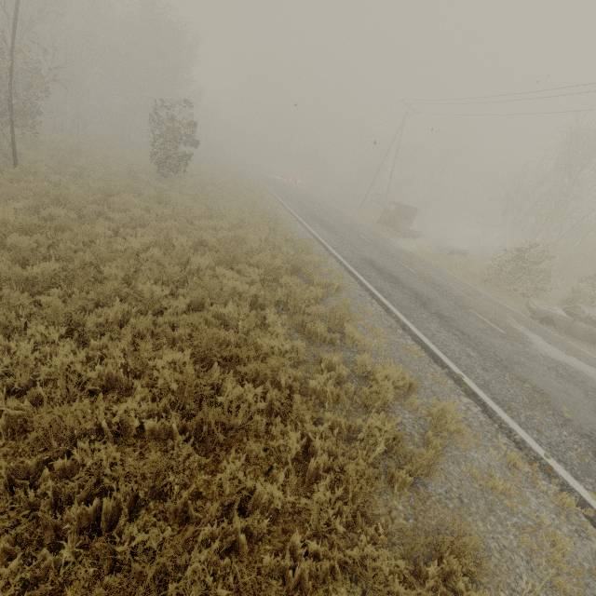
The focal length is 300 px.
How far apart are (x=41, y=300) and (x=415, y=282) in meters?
11.8

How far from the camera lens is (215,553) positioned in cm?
283

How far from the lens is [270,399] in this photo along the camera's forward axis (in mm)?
4691

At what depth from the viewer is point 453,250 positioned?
22281mm

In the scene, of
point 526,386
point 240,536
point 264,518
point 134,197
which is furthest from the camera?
point 134,197

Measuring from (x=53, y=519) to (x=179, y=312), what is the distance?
369 cm

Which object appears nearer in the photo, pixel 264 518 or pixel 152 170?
pixel 264 518

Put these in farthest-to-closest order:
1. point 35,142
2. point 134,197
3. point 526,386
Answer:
1. point 35,142
2. point 134,197
3. point 526,386

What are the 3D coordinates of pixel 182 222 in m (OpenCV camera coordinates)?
(-4.71, -3.11, 12.20)

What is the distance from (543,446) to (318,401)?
4001mm

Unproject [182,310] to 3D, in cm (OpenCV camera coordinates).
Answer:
(-254, 28, 657)

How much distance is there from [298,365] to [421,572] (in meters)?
3.45

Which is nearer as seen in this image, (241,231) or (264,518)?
(264,518)

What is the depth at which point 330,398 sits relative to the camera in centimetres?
486

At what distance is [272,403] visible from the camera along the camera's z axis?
187 inches

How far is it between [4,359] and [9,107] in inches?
544

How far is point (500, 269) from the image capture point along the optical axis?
1623 cm

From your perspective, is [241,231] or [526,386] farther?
[241,231]

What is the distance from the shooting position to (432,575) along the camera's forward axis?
299cm

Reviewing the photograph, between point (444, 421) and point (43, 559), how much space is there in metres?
5.11

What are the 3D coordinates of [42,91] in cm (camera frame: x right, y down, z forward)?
(-1572, -1269, 1833)

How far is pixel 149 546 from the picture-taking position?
2.67 m

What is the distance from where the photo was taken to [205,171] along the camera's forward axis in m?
28.4
